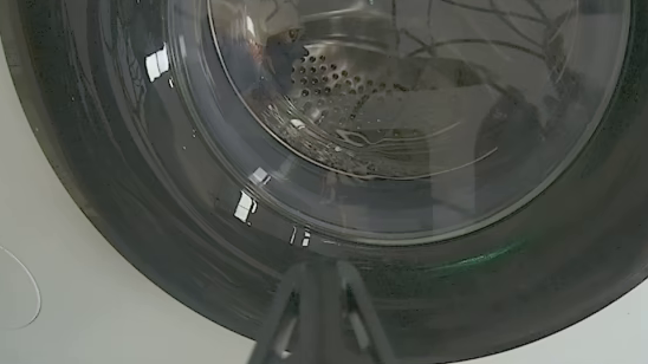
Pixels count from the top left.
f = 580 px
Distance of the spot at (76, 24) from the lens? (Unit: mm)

~333 mm.

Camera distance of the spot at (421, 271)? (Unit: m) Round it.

~0.40 m.

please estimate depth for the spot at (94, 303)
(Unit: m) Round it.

~0.49 m.

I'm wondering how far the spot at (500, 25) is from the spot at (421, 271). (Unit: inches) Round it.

~7 in.

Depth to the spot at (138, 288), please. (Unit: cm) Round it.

~47 cm.

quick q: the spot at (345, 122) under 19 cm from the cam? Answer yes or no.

No.

